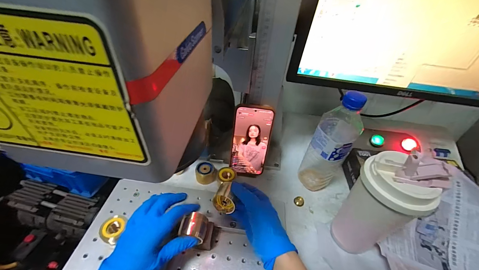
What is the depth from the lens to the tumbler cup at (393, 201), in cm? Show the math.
Edge pixels: (339, 246), (440, 188)
Physical size across the line of sight: about 17.6 cm
Size in the image = sqrt((440 - 339)^2 + (246 - 188)^2) = 116 px
Focal length: about 210 px
Depth = focal length * physical size / size in the image = 210 * 17.6 / 116 = 31.9 cm
